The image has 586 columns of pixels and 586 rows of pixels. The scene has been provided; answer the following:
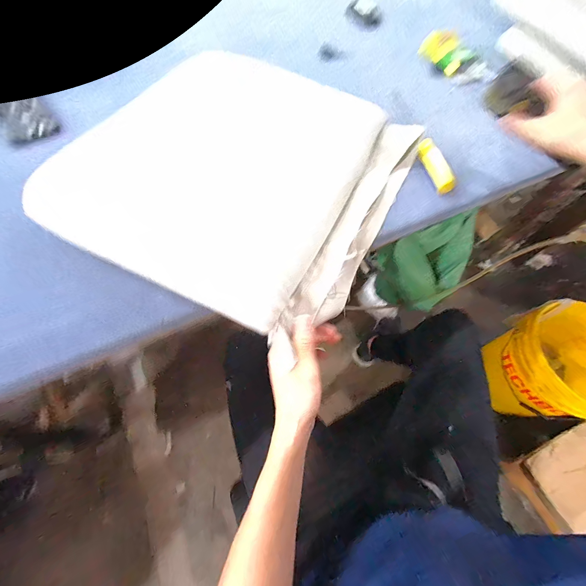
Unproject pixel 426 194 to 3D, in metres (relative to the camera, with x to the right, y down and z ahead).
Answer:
(0.223, -0.164, 0.475)

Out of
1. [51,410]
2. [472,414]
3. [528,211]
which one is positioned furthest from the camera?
[528,211]

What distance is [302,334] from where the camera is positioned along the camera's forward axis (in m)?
0.320

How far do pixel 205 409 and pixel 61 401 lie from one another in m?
0.425

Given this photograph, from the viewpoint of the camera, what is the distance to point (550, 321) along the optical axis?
0.991 meters

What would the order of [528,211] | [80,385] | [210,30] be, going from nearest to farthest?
[210,30]
[80,385]
[528,211]

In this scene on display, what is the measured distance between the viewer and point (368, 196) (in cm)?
43.4

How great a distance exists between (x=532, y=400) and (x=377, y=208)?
88.5cm

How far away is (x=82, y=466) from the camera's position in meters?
0.886

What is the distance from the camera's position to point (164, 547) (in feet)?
2.737

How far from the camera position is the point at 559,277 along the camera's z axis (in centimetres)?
138.7

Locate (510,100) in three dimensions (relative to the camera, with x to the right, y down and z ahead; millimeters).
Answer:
(304, -270, 398)

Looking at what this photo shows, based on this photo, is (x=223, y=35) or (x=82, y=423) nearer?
(x=223, y=35)

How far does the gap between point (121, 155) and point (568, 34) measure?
0.879 m

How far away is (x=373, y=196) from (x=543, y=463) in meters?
1.041

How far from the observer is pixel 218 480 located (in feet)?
2.923

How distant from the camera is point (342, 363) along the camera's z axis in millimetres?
1270

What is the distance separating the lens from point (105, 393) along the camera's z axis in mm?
985

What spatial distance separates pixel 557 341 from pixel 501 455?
0.446 meters

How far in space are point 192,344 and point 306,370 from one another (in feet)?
2.594

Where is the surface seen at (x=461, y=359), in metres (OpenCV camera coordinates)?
(0.654, 0.256, 1.103)

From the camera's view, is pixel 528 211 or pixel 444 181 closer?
pixel 444 181

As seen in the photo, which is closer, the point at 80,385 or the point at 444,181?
the point at 444,181
